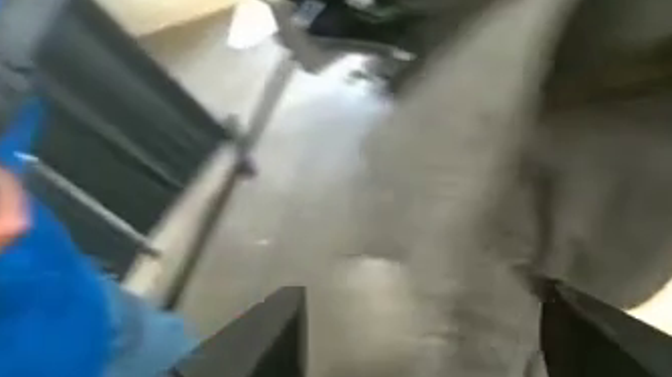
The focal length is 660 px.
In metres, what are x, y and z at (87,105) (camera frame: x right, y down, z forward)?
(-0.887, -0.296, 2.389)

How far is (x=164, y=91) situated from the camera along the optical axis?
263.9 cm

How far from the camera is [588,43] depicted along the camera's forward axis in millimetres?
110

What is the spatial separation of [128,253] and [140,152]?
0.397 metres

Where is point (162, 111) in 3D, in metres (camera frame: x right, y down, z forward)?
(-0.686, -0.305, 2.641)

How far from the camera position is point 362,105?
2.437 metres

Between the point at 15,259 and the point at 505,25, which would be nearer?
the point at 505,25

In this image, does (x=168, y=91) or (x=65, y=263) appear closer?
(x=65, y=263)

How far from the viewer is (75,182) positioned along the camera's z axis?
2378 mm

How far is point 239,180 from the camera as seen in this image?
2640 millimetres

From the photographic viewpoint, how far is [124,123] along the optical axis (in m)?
2.515

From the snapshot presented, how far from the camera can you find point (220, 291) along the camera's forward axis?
2.254 metres

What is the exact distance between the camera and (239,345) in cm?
8.0

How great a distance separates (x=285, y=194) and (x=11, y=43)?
187.2cm

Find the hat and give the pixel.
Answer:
[525, 138]

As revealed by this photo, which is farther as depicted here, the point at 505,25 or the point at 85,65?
the point at 85,65

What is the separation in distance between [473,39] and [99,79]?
8.169 ft

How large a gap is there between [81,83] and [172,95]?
1.307 feet
